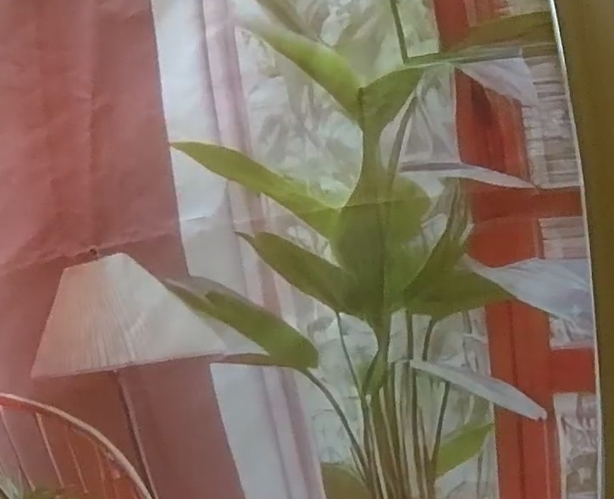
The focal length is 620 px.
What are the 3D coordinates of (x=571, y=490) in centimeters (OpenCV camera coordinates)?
(27.9, 24.6, 58.8)

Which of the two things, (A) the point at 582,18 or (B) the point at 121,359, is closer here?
(A) the point at 582,18

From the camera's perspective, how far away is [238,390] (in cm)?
66.1

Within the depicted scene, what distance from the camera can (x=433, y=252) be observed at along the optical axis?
605 millimetres

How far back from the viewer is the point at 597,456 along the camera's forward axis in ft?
1.903

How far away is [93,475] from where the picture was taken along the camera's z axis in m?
0.716

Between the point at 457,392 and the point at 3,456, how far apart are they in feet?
1.902

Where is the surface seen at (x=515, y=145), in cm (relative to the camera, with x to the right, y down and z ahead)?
(19.5, -10.5, 57.8)

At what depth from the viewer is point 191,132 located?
0.641 m

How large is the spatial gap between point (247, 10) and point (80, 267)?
32.6 cm

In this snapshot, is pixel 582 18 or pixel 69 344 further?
pixel 69 344

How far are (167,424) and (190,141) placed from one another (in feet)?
1.026

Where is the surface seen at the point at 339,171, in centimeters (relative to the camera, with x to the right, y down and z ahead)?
(3.0, -7.7, 61.7)

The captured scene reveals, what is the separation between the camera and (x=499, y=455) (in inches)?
23.85

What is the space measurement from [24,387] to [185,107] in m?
0.384

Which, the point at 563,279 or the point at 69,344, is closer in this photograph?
the point at 563,279

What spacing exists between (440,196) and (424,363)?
0.166m

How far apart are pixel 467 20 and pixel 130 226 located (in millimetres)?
400

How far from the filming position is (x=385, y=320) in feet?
2.037

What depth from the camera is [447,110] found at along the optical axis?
1.932 feet

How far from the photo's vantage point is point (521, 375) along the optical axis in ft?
1.952
